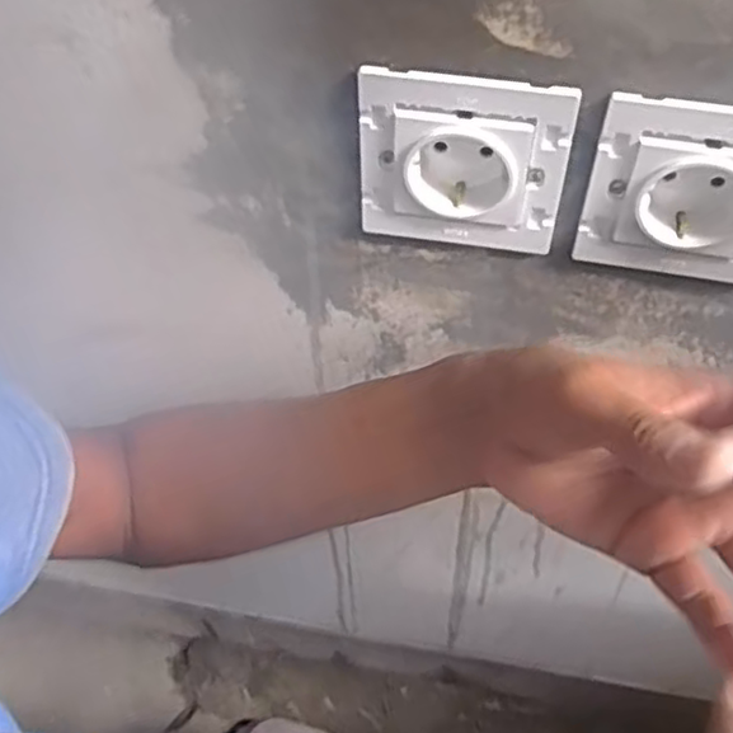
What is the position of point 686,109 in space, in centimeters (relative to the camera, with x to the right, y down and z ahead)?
(11.7, -9.4, 29.2)

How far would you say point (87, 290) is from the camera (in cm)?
44.8

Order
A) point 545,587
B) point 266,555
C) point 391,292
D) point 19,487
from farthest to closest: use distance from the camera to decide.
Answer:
1. point 266,555
2. point 545,587
3. point 391,292
4. point 19,487

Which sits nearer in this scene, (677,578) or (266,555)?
(677,578)

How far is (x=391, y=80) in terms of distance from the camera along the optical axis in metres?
0.306

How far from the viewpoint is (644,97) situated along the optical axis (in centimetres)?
29.2

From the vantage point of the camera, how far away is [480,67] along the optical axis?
0.975 feet

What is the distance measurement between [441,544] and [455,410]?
298 mm

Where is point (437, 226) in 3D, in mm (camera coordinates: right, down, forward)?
(31, -61, 357)

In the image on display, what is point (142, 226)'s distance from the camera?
15.70 inches

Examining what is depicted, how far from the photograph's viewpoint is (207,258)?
0.408 meters

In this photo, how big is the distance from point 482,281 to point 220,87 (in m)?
0.144

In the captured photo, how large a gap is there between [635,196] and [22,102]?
26.2cm

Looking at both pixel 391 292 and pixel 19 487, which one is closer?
pixel 19 487

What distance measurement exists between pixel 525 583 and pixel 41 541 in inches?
15.12

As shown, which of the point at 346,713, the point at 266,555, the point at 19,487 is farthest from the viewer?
the point at 346,713

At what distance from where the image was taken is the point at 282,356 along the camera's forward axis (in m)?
0.461

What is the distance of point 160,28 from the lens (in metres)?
0.313

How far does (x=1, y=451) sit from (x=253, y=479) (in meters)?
0.111

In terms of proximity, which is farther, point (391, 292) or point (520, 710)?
point (520, 710)

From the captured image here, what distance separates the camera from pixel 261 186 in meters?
0.366

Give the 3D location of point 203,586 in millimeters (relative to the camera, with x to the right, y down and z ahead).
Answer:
(-150, 202, 777)

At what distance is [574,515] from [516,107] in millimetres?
153
